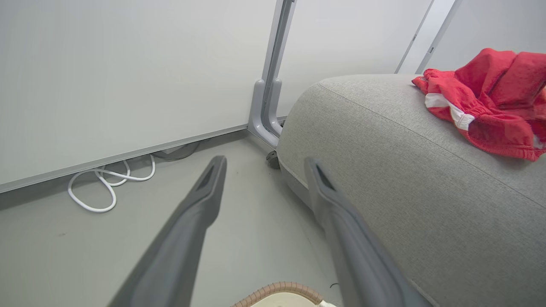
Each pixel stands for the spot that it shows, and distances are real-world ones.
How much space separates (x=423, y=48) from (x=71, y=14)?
1523mm

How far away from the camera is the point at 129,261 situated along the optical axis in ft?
1.275

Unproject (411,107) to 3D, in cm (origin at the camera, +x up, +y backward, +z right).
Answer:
(7.0, -35.8, 24.0)

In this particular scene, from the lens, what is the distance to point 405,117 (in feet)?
1.119

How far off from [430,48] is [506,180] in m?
1.249

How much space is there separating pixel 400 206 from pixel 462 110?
0.550ft

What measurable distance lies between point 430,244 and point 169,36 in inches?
23.89

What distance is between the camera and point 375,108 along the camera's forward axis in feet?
1.200

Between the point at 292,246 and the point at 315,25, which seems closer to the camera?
the point at 292,246

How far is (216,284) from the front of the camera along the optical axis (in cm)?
39.2

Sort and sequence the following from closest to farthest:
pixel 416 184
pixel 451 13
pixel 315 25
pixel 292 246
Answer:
pixel 416 184 → pixel 292 246 → pixel 315 25 → pixel 451 13

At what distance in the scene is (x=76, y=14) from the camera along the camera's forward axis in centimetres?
32.0

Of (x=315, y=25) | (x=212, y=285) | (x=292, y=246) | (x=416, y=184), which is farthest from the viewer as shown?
(x=315, y=25)

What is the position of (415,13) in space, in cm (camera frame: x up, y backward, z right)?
(70.4, -105.2, 74.3)

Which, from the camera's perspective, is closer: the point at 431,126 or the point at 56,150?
the point at 431,126

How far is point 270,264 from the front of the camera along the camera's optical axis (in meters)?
0.442

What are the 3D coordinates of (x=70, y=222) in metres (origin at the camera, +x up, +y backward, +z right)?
(-0.160, -0.419, -0.430)

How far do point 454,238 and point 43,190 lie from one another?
814 millimetres

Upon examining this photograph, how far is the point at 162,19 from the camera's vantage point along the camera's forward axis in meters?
0.405

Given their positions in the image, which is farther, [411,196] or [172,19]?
[172,19]

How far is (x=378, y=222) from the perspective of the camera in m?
0.362

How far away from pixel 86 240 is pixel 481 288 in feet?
2.205

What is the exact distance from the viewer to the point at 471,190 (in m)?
0.266
